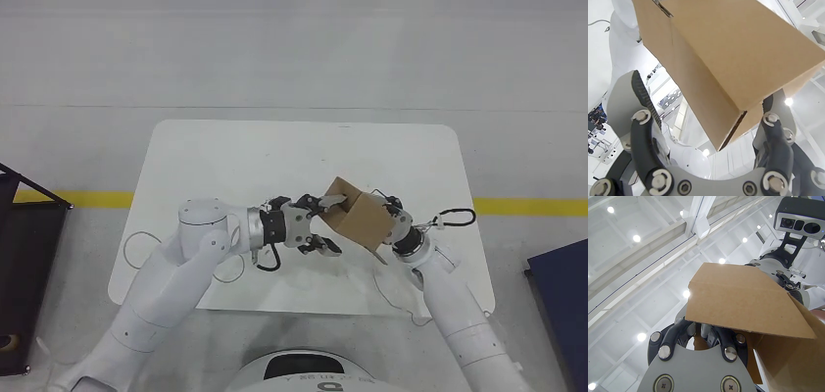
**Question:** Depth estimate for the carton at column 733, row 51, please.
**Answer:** The carton at column 733, row 51 sits about 9.5 cm away.

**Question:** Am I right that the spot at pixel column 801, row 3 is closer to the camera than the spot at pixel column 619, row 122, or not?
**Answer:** No

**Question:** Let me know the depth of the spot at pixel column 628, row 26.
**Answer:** 27.0 cm, roughly.

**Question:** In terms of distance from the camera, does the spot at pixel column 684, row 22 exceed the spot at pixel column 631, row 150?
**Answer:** Yes

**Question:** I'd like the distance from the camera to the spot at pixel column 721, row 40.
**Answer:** The spot at pixel column 721, row 40 sits about 9.9 cm away.

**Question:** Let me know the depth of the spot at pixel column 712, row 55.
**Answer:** Somewhere near 9.2 cm.

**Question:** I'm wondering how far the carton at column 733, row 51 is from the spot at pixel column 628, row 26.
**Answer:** roughly 25.5 cm

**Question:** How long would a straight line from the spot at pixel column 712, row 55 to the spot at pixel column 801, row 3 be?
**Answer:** They're about 807.7 cm apart.

